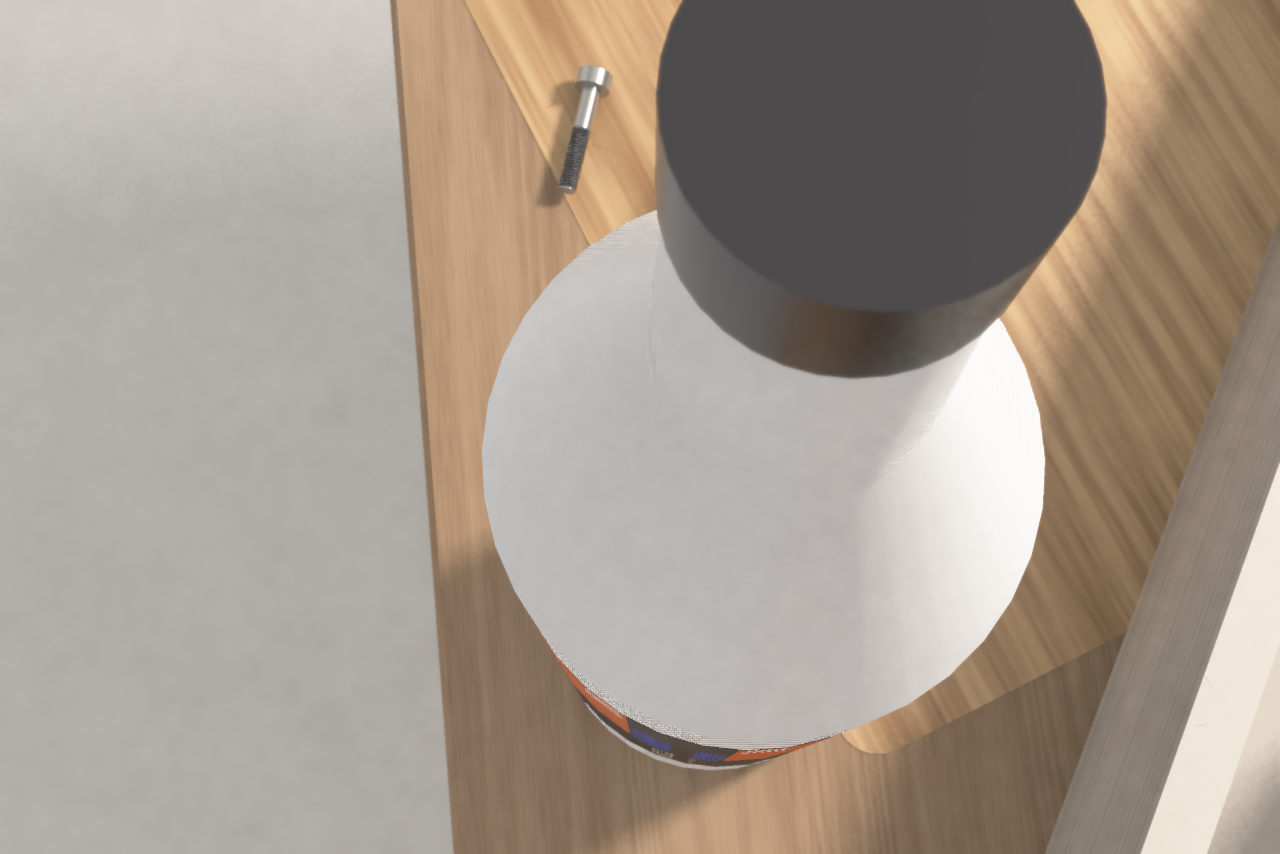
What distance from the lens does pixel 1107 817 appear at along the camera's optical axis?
1.147 feet

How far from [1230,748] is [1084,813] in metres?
0.056

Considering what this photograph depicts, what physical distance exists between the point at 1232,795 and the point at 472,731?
18.2 cm

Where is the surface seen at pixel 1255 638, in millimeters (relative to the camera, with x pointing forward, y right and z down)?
(326, 122, 42)

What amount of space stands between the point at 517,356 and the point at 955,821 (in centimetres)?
22.2

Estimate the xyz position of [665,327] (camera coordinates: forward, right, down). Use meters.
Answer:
(0.144, 0.002, -0.009)

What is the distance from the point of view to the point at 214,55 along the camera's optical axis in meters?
1.368

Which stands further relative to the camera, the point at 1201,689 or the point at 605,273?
the point at 1201,689

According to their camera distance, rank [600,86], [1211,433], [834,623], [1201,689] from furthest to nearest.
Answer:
[600,86], [1211,433], [1201,689], [834,623]

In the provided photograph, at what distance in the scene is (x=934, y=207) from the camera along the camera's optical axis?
10.7 centimetres

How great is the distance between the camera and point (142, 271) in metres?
1.326

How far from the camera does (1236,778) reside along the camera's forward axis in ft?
1.279

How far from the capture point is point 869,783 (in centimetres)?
39.3

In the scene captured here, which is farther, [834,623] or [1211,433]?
[1211,433]

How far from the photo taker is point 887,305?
0.347 ft

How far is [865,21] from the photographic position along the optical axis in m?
0.110

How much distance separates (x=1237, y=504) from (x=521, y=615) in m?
0.168
